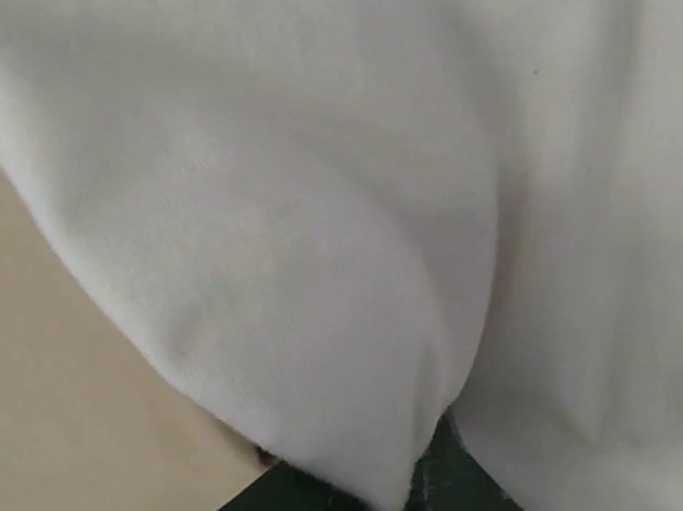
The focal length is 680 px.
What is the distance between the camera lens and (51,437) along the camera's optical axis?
0.790ft

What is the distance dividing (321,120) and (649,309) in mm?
88

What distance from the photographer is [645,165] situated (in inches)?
5.68

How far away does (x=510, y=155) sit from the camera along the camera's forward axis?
152 mm

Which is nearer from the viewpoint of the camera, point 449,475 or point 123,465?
point 449,475

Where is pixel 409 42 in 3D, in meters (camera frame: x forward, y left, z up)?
(0.152, -0.015, 0.047)

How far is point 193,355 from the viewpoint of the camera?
0.445 feet

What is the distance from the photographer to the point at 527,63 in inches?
5.74

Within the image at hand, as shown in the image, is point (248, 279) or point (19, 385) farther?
point (19, 385)

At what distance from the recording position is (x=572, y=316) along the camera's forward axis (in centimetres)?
15.5

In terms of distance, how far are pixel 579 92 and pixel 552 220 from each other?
29 millimetres

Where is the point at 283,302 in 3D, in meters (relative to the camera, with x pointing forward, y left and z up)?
(0.138, 0.011, -0.009)

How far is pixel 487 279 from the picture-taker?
15.6 centimetres

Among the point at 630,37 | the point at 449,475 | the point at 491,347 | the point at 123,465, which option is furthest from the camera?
the point at 123,465

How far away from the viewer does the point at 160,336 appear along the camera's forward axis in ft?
0.452

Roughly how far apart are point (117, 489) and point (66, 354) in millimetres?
47

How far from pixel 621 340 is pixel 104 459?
167mm

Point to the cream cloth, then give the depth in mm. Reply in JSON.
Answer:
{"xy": [597, 212], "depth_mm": 149}
